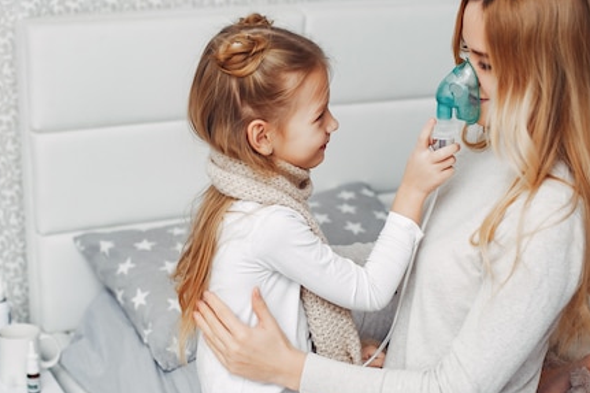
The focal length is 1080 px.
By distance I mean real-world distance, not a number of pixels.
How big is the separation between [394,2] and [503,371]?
4.78 feet

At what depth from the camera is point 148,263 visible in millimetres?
2371

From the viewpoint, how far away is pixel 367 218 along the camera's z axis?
2.55 metres

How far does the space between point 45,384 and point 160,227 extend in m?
0.45

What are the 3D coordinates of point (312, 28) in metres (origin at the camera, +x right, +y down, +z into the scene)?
(0.04, -0.41, 2.64)

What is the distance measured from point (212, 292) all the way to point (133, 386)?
64 cm

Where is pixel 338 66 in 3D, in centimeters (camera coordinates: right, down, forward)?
(11, -32, 268)

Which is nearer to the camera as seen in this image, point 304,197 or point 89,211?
point 304,197

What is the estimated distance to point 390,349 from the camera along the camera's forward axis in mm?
1706

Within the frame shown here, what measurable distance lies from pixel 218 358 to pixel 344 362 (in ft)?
0.63

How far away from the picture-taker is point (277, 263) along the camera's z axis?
1606 millimetres

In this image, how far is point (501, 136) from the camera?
1.58 m

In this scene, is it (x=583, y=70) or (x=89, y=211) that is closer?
(x=583, y=70)

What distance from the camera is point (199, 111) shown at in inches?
65.9

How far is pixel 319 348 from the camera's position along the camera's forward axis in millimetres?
1676

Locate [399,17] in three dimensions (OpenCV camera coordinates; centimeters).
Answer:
(26, -45, 273)

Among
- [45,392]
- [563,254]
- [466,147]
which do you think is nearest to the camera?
[563,254]

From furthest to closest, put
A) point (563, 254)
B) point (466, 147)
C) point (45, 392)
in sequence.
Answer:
point (45, 392) → point (466, 147) → point (563, 254)

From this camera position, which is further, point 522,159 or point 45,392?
point 45,392

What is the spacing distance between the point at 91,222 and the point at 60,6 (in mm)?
507

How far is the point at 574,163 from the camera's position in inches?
61.7

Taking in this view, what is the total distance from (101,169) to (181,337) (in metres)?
0.85

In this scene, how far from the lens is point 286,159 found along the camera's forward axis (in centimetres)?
169
